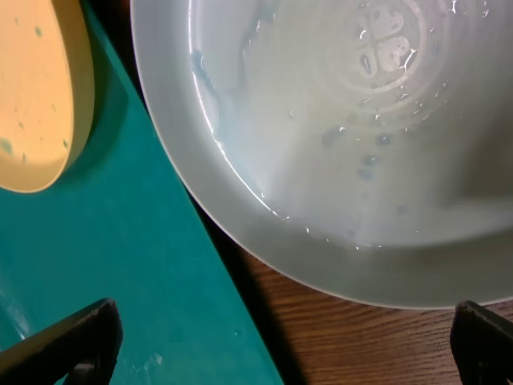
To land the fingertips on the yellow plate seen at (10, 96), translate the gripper 16.8 cm to the left, 3.7 cm up and 14.1 cm forward.
